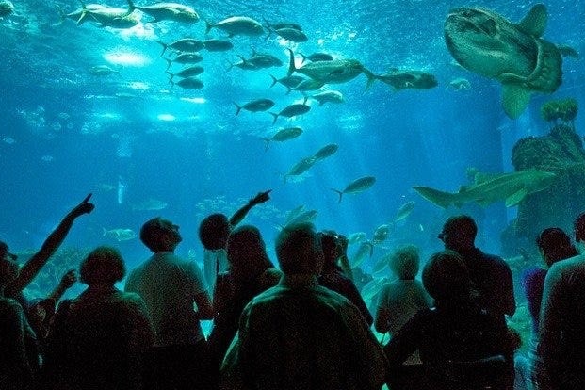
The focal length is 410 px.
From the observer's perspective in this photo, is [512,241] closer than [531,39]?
No

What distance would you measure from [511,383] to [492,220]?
118ft

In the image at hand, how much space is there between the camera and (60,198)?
7706cm

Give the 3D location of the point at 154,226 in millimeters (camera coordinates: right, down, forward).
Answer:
(-1179, 270, 3493)

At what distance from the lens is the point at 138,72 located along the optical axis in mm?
24305

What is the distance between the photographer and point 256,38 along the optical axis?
741 inches

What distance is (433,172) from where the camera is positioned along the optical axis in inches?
2937

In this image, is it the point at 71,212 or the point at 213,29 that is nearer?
the point at 71,212

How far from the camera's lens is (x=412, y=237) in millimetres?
30148

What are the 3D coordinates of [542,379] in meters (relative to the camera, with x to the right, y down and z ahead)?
(1.67, 1.23, 2.76)

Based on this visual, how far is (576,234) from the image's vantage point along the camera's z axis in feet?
9.58

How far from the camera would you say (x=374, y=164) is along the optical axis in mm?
67278

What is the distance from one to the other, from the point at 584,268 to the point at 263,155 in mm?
66093

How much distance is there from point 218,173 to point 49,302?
76988 mm

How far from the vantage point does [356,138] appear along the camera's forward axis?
157 ft

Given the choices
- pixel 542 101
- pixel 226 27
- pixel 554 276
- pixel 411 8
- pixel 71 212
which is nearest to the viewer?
pixel 554 276

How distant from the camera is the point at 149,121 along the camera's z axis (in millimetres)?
39122

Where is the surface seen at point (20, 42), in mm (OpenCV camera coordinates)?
(-13619, -7611, 20209)

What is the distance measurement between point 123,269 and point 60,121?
4120cm

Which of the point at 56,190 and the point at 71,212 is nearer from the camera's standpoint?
the point at 71,212

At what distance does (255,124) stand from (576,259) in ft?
131

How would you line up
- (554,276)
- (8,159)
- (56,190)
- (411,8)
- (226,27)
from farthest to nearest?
(56,190)
(8,159)
(411,8)
(226,27)
(554,276)

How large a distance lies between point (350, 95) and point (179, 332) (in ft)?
91.3
